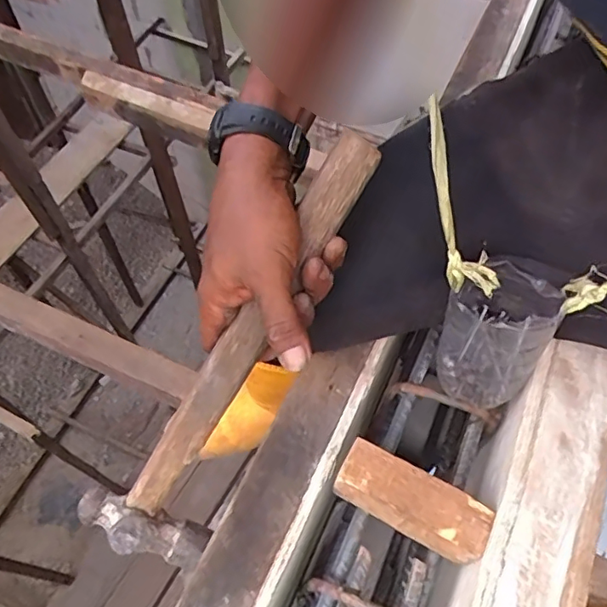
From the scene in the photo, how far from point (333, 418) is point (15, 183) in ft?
5.68

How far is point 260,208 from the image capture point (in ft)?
1.09

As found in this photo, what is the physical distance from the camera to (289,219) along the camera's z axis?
33.8 centimetres

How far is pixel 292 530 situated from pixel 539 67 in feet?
1.18

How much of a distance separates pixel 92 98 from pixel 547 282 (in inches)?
39.59

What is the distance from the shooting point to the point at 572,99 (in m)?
0.37

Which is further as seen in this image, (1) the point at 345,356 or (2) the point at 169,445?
(1) the point at 345,356

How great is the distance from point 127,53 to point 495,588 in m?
2.24

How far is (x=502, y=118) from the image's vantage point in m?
0.38

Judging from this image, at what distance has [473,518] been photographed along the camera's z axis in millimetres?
364

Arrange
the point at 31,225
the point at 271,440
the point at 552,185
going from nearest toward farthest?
1. the point at 552,185
2. the point at 271,440
3. the point at 31,225

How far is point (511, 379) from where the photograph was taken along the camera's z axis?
40.9cm

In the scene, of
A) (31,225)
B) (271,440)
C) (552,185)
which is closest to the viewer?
(552,185)

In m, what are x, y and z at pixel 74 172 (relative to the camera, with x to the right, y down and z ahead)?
(-1.036, -0.594, 2.537)

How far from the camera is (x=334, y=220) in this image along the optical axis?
1.154 feet

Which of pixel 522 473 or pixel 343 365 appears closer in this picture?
pixel 522 473

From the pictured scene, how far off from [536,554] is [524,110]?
28.3cm

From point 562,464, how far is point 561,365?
0.239ft

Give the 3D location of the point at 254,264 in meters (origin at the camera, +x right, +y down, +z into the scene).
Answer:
(-0.029, -0.023, 0.329)

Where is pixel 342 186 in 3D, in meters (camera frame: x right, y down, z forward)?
(0.024, -0.072, 0.347)

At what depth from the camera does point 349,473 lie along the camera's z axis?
37.3 centimetres

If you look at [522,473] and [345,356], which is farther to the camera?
[345,356]

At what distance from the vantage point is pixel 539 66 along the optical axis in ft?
1.26
